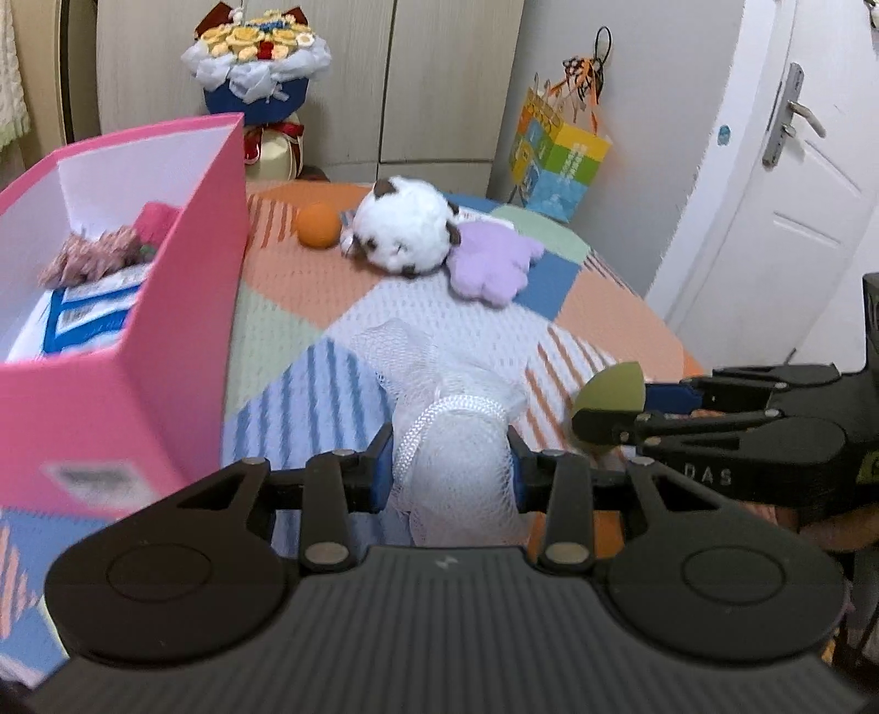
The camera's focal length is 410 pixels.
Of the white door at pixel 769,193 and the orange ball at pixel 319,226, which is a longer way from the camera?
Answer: white door
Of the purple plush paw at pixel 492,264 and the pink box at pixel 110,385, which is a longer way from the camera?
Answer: purple plush paw
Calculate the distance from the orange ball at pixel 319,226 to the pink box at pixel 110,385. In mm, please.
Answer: 260
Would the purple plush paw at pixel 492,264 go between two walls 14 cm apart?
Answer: yes
